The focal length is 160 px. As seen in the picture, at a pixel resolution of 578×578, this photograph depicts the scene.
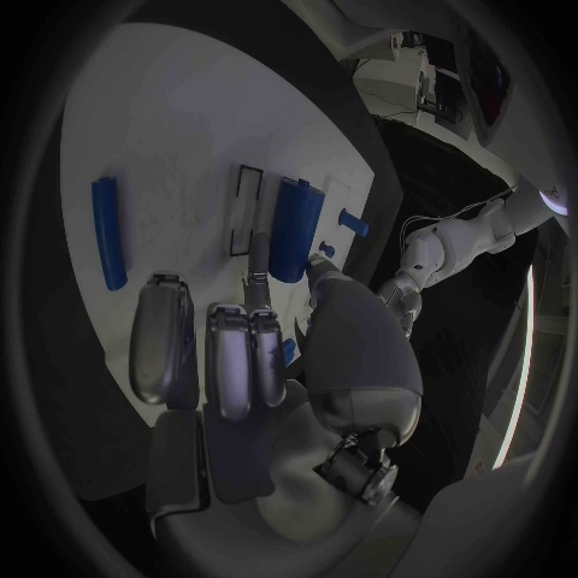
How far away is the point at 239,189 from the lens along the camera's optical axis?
0.102 metres

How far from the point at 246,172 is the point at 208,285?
0.271 ft

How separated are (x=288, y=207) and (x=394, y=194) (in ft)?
1.635

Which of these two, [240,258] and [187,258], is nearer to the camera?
[187,258]

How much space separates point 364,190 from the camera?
0.255 m

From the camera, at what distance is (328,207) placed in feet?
0.629

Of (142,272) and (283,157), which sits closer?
(142,272)

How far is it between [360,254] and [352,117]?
0.926 ft

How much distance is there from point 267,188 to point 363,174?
20.0 centimetres

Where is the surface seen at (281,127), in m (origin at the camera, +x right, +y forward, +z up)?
(-0.003, 0.110, 0.108)

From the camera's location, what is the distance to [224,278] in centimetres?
14.5

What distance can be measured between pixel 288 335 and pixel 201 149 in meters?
0.263

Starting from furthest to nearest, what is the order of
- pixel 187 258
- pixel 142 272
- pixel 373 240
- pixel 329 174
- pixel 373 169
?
pixel 373 240, pixel 373 169, pixel 329 174, pixel 187 258, pixel 142 272

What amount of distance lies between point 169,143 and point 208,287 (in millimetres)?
97

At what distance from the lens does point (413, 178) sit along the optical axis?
34.73 inches

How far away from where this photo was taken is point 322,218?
0.193 metres

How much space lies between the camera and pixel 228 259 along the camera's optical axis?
13.8 centimetres

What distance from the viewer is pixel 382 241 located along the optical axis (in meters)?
0.523

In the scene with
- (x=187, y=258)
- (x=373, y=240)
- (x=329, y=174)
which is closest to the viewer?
(x=187, y=258)

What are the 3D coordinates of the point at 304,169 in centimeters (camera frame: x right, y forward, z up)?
(1.9, 14.6, 9.6)

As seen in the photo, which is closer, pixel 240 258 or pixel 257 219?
pixel 257 219

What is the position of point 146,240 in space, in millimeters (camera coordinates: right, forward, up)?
(-91, 82, 26)

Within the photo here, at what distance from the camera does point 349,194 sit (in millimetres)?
217
